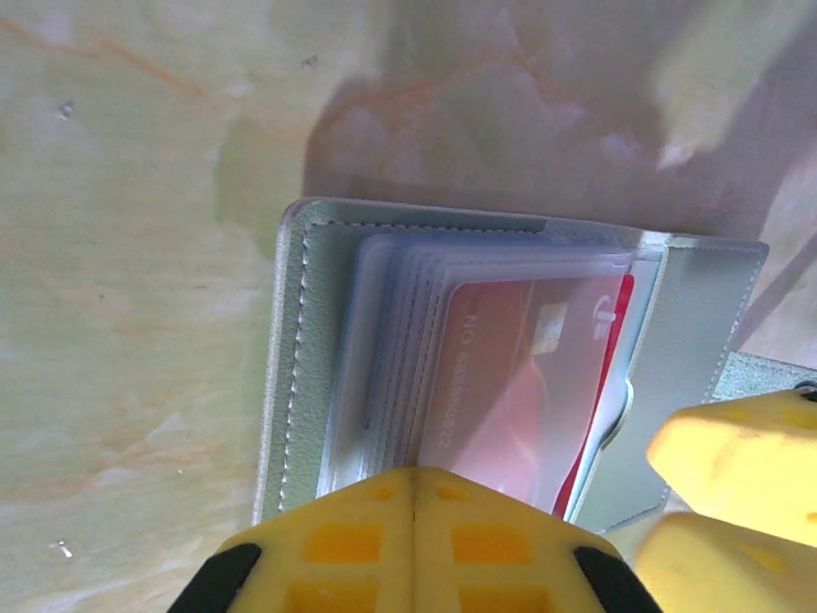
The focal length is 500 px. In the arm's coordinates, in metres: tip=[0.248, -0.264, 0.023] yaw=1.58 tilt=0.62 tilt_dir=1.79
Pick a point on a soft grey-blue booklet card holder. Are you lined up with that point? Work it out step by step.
Soft grey-blue booklet card holder: pixel (289, 382)
Spot straight below the gripper: (414, 462)
Error right in the image ≈ -0.020 m
Error up in the image ≈ 0.020 m
Image right, in the arm's axes = (cos(yaw), sin(yaw)) = (cos(1.58), sin(1.58)) = (-0.009, 1.000)
Image up, in the arm's axes = (-sin(yaw), cos(yaw)) = (-1.000, -0.009)
Move = error right · image right + error up · image up = -0.020 · (-0.009, 1.000) + 0.020 · (-1.000, -0.009) = (-0.020, -0.020) m
Goal = tip + move = (0.248, -0.264) + (-0.020, -0.020) = (0.228, -0.284) m
Distance to move = √((-0.020)² + (-0.020)²) = 0.028 m
Lined up (within 0.02 m)? 0.028 ≥ 0.02, so no
